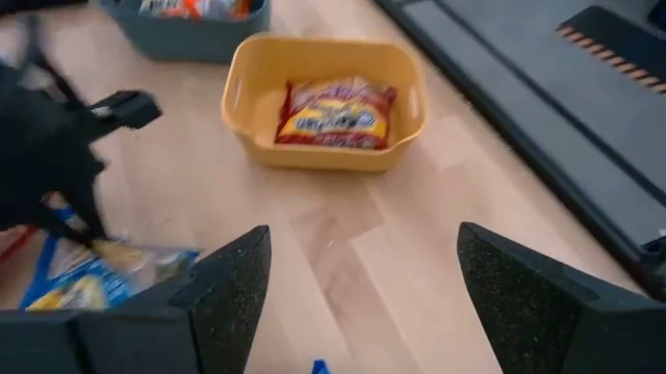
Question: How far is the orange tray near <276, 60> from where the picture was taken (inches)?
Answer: 16.2 inches

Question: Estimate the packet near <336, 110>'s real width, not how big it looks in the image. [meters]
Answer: 0.126 meters

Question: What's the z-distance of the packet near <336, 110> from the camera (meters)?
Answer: 0.371 meters

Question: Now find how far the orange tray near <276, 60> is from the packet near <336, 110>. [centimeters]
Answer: 11.0 centimeters

